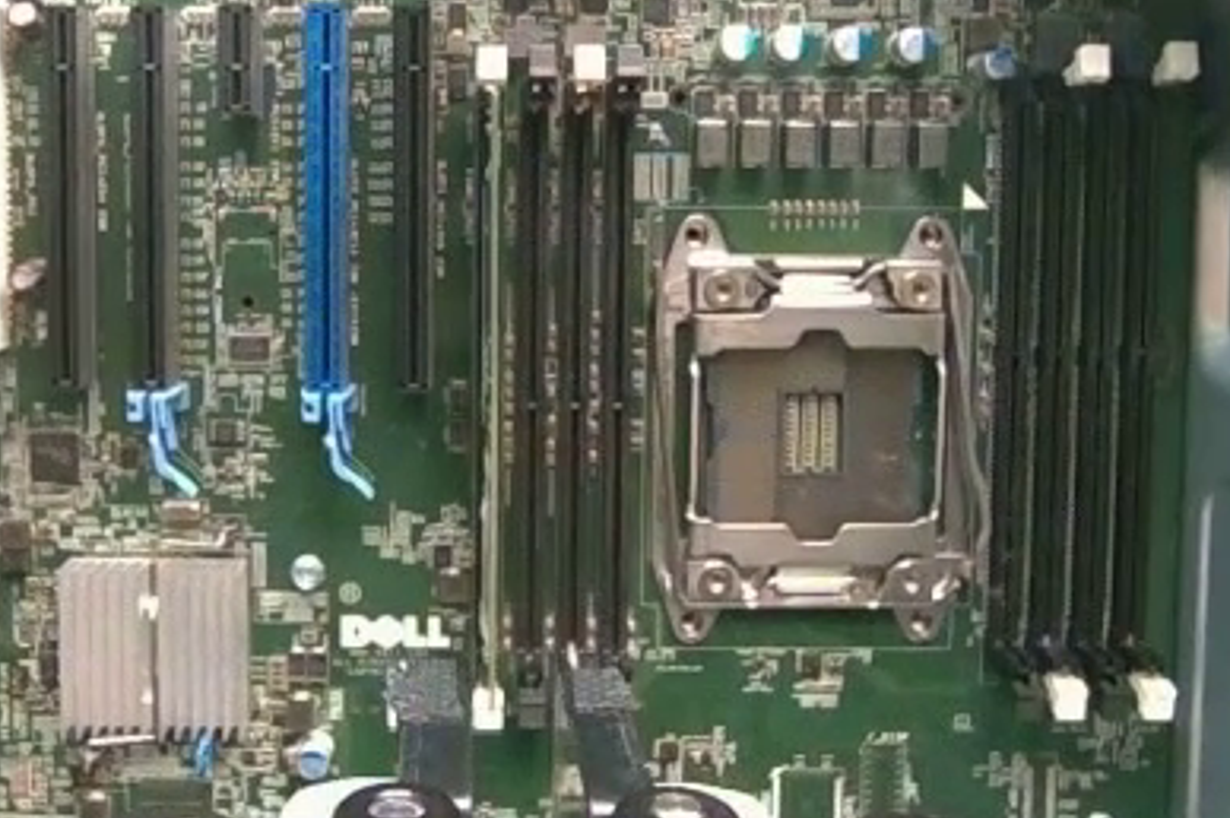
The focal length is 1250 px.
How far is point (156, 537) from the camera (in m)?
0.31
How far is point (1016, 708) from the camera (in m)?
0.31
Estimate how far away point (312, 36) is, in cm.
29.4
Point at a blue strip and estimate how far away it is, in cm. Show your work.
Location: (321, 204)
Endpoints: (312, 2), (338, 477)
Size in the image = sqrt((338 - 312)^2 + (477 - 2)^2) = 476 px
Real size ≈ 11.1 cm
Distance = focal length * real size / size in the image = 1250 * 11.1 / 476 = 29.1 cm
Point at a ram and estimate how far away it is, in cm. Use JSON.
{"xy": [496, 382], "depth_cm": 28.8}
